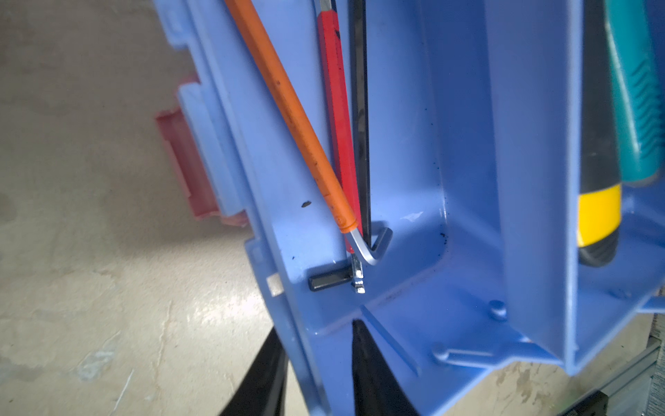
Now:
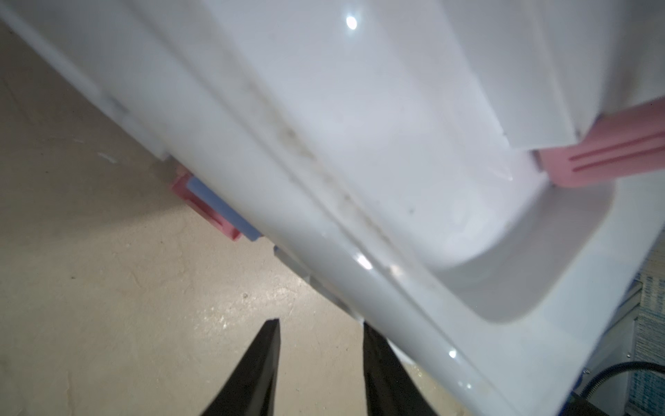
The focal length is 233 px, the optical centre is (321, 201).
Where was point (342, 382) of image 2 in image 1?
hidden
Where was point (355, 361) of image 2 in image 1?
hidden
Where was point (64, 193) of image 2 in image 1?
hidden
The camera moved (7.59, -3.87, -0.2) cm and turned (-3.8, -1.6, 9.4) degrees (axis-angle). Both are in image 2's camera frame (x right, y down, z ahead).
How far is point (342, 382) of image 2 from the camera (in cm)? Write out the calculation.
Same point in image 1: hidden, so can't triangulate
Depth by eye ≈ 20.8 cm
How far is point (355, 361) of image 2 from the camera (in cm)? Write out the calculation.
Same point in image 1: hidden, so can't triangulate
Depth by eye ≈ 21.1 cm
